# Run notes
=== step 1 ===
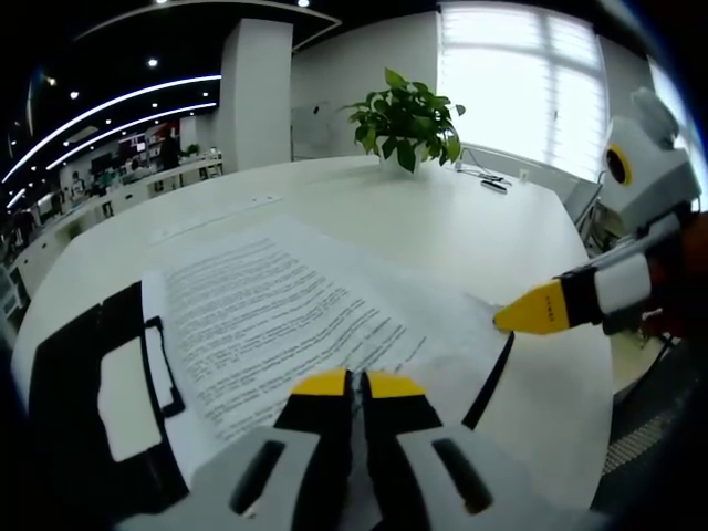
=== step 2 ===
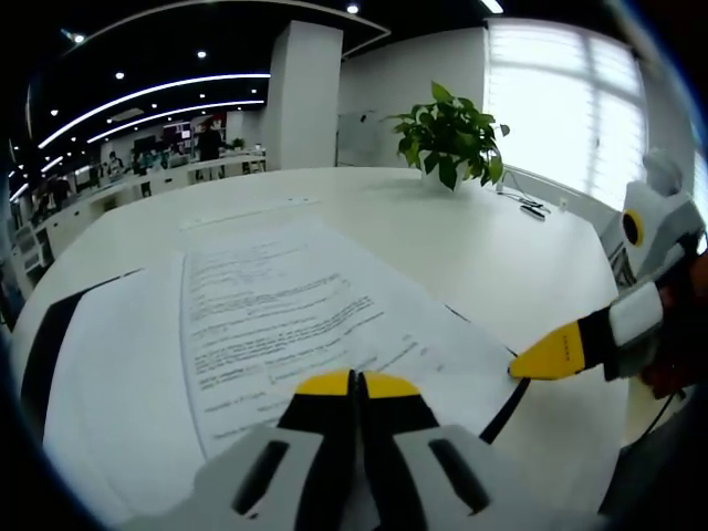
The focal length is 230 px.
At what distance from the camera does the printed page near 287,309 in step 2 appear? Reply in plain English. Estimated at 16.3 cm.
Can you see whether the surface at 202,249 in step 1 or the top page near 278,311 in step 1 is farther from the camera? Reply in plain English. That would be the surface at 202,249 in step 1.
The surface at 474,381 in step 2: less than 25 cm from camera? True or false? True.
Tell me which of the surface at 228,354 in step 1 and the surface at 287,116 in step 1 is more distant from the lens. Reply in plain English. It would be the surface at 287,116 in step 1.
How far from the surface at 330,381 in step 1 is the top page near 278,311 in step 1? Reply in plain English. roughly 8.4 cm
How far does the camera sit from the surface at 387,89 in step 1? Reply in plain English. Approximately 203.1 cm.
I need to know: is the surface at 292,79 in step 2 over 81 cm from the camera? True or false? True.
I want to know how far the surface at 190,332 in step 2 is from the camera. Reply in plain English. Roughly 12.9 cm from the viewpoint.
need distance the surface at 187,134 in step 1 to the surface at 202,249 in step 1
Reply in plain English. About 695.1 cm apart.
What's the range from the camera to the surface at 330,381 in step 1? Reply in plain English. About 9.2 cm from the camera.
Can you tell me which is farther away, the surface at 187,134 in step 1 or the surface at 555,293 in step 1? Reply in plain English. I think the surface at 187,134 in step 1.
